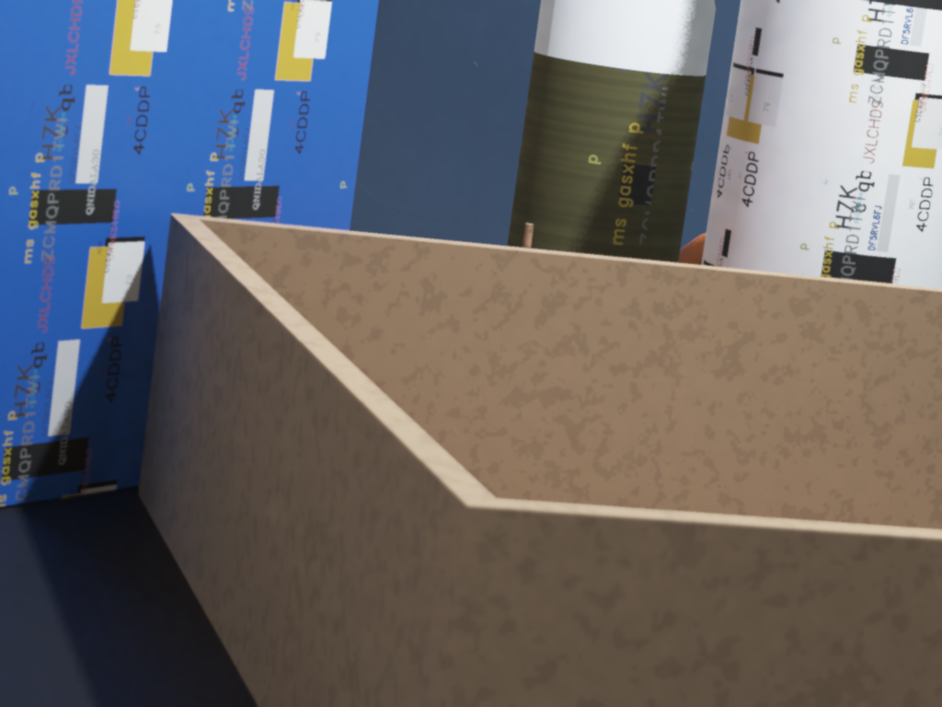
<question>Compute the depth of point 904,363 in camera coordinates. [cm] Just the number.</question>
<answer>75.3</answer>
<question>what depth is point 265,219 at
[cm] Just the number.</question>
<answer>73.6</answer>
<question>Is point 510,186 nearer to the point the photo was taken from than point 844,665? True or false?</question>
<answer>False.</answer>
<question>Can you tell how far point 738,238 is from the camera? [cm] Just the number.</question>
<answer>83.3</answer>
